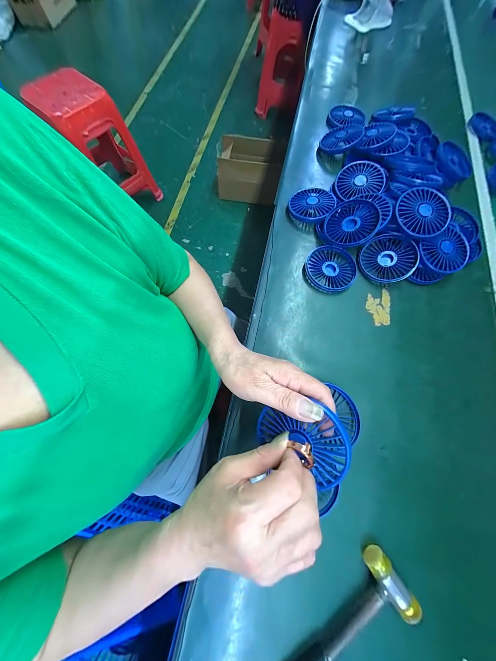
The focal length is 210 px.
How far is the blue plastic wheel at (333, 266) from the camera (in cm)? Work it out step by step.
Edge pixels: (303, 268), (356, 268)
Real span ≈ 9.4 cm
Span in the image = 356 - 303 = 53 px
Depth = focal length · real span / span in the image = 210 · 9.4 / 53 = 37.2 cm
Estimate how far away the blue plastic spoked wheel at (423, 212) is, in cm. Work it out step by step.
Edge pixels: (395, 212), (451, 212)
Real span ≈ 9.4 cm
Span in the image = 451 - 395 = 56 px
Depth = focal length · real span / span in the image = 210 · 9.4 / 56 = 35.2 cm
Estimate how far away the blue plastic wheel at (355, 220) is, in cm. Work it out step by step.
Edge pixels: (323, 221), (380, 221)
Real span ≈ 10.1 cm
Span in the image = 380 - 323 = 57 px
Depth = focal length · real span / span in the image = 210 · 10.1 / 57 = 37.2 cm
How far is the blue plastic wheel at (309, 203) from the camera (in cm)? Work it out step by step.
Edge pixels: (287, 205), (336, 205)
Real span ≈ 9.4 cm
Span in the image = 336 - 287 = 49 px
Depth = focal length · real span / span in the image = 210 · 9.4 / 49 = 40.3 cm
